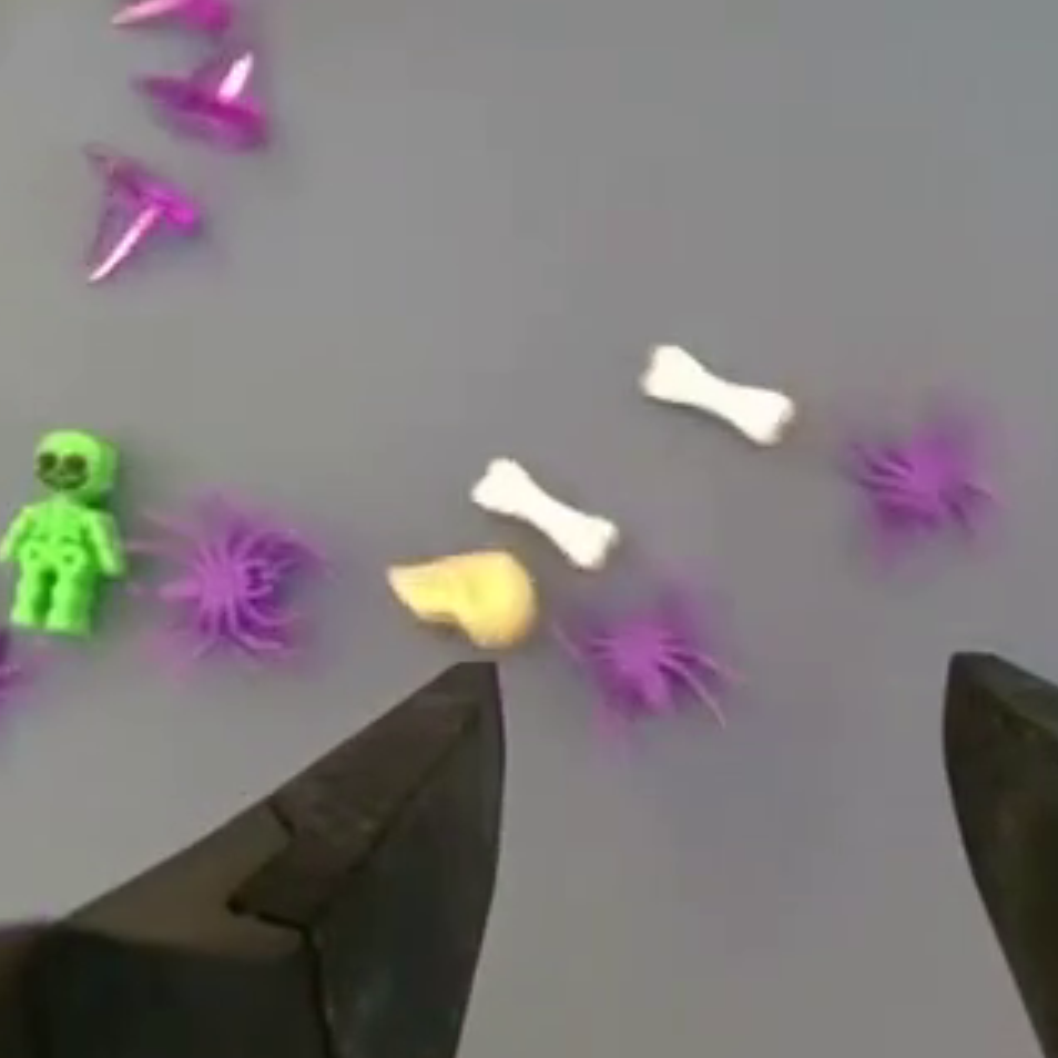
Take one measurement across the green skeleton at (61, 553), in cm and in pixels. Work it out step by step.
Real size ≈ 3.4 cm
Edge pixels: (61, 430), (61, 633)
Size in pixels = 633 - 430 = 203 px
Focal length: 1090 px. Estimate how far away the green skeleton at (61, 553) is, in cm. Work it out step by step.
Distance = focal length × real size / size in pixels = 1090 × 3.4 / 203 = 18.3 cm
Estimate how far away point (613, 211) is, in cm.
19.9
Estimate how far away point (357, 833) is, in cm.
6.9
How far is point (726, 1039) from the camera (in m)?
0.18
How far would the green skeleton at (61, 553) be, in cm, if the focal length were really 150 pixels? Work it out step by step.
Distance = focal length × real size / size in pixels = 150 × 3.4 / 203 = 2.5 cm
